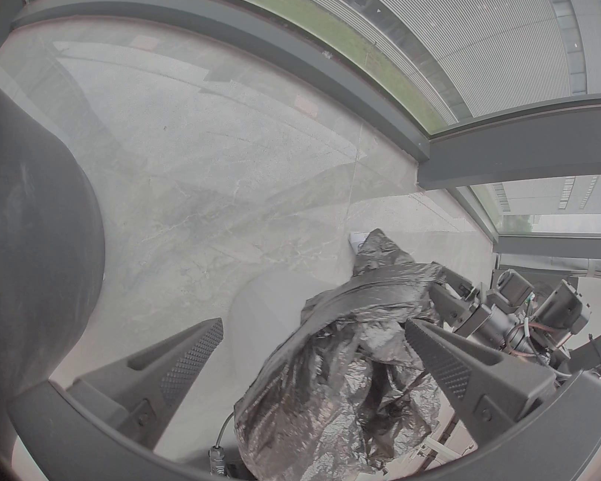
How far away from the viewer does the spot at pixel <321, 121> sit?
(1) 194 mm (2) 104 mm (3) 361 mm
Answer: (3)
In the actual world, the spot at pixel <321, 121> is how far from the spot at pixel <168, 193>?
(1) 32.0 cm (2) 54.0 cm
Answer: (1)
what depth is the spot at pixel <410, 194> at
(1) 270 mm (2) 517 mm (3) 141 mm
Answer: (2)
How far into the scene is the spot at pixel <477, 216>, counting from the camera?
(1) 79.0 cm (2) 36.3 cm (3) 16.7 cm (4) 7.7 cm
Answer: (1)
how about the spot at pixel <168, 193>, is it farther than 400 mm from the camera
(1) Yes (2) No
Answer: (2)
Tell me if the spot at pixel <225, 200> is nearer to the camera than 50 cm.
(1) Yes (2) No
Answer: (1)
